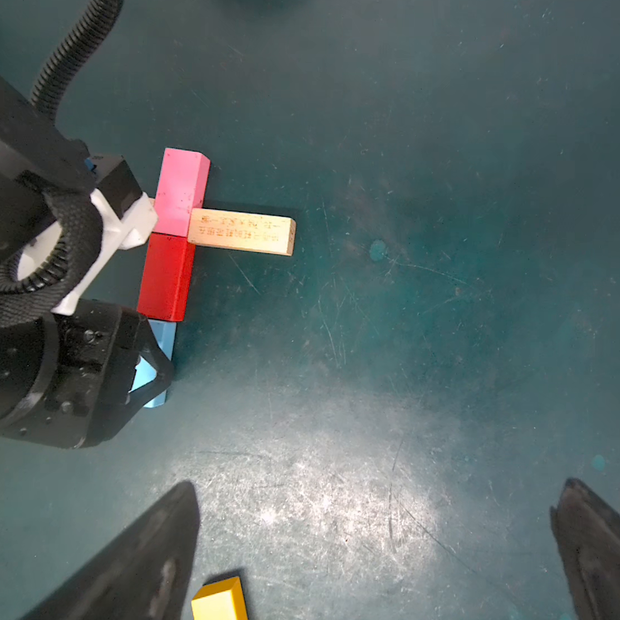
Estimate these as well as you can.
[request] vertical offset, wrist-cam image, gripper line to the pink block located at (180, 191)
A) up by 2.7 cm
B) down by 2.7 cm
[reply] A) up by 2.7 cm
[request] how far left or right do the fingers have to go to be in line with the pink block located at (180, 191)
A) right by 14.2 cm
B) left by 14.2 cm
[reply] B) left by 14.2 cm
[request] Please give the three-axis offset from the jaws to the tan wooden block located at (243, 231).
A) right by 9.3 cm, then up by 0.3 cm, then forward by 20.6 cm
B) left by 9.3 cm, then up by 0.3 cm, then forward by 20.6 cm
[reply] B) left by 9.3 cm, then up by 0.3 cm, then forward by 20.6 cm
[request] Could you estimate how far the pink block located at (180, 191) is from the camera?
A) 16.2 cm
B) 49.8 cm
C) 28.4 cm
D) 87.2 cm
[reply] C) 28.4 cm
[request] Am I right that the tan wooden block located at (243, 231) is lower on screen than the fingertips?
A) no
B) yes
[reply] A) no
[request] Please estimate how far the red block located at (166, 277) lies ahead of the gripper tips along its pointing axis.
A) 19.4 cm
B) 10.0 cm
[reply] A) 19.4 cm
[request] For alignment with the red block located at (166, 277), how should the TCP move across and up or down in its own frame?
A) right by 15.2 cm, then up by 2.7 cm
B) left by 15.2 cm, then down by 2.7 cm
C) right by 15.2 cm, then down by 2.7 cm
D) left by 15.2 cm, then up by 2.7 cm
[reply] B) left by 15.2 cm, then down by 2.7 cm
